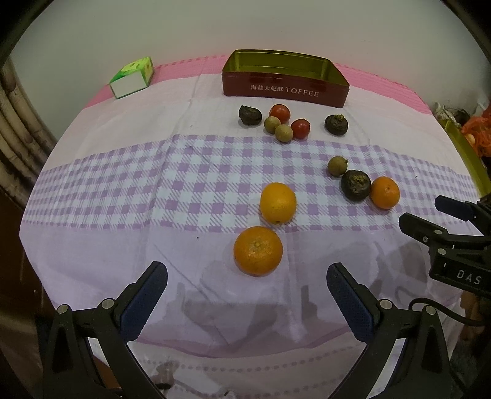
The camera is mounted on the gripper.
A tight bounding box around the dark round fruit near (355, 182) must grow to also include the orange near (258, 247). Which side edge has to be pushed outward, the right or left one?
[A] left [B] right
A

Were the two exactly the same model, which would appear tinier in this gripper's view, the orange near (258, 247) or the red fruit near (300, 128)?
[A] the red fruit [B] the orange
A

Suppose a radar at the camera lens pinged once. Would the echo off the orange near (258, 247) arrive before the echo off the red fruit near (300, 128)?
[A] yes [B] no
A

To crop this photo so the orange near (258, 247) stays in but the dark round fruit near (355, 182) is cut off, which side should I trim from, left or right?
[A] left [B] right
B

